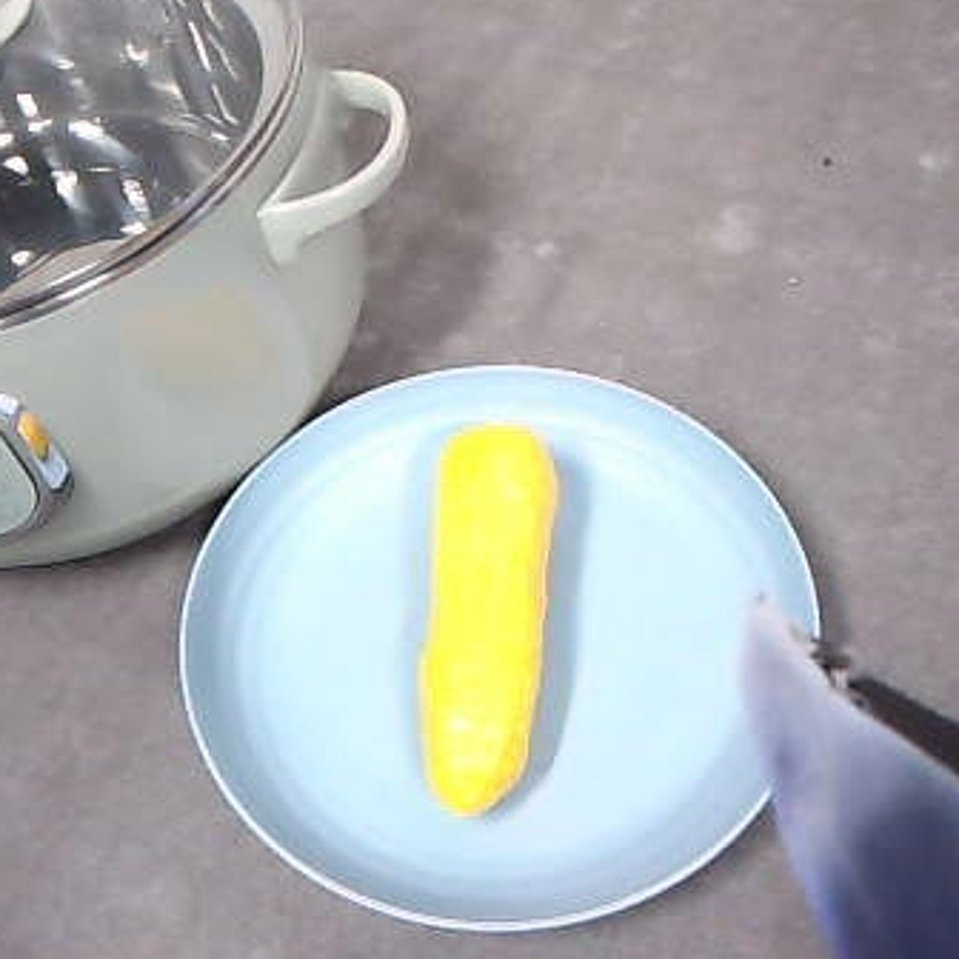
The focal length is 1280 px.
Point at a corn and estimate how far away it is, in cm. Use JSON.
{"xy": [495, 478], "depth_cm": 41.5}
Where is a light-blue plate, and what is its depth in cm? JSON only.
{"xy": [306, 606], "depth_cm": 44.0}
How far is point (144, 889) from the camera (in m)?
0.40
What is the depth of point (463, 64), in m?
0.62
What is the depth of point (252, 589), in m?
0.44
